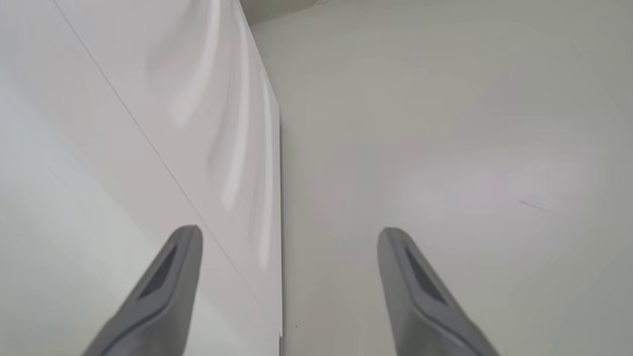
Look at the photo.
> Nearer to camera: the spot at (304,3), or the spot at (163,106)?
the spot at (163,106)
> Calculate the distance from the spot at (211,79) to the spot at (30,281). A rough figure will do.
226 millimeters
> distance camera the spot at (211,79)
A rough figure will do.
405 millimeters
